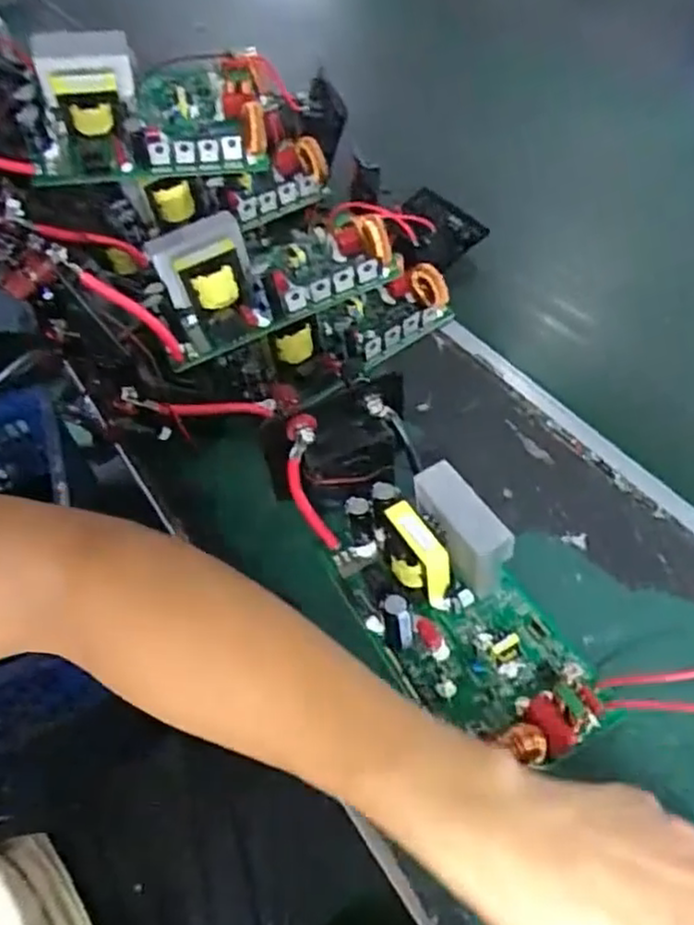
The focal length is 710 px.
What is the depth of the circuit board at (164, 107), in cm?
59.7
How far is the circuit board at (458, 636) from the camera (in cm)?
41.0
